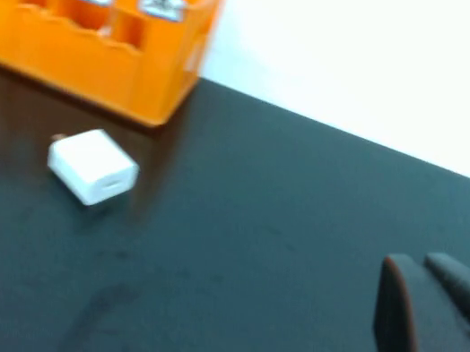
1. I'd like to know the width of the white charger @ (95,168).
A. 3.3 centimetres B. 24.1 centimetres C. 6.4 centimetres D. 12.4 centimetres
C.
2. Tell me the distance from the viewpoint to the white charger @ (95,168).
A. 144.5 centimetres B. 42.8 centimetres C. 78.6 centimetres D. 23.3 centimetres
B.
